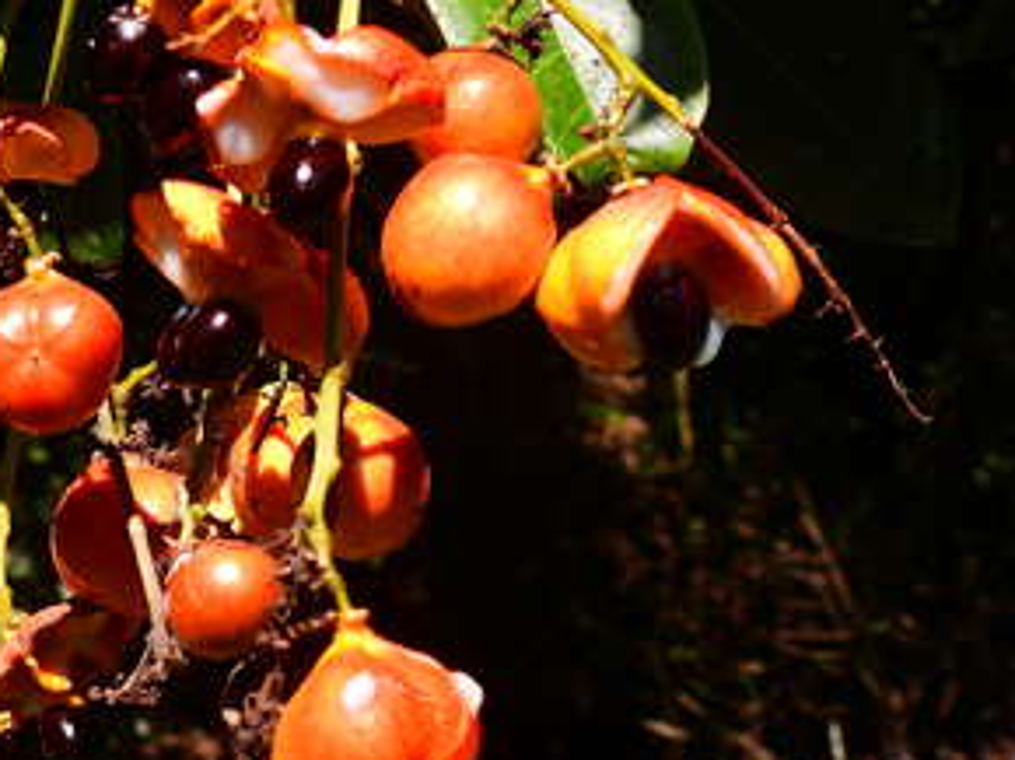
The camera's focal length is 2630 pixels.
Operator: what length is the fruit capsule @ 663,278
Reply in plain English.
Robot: Measured end to end, the fruit capsule @ 663,278 is approximately 2.3 centimeters.
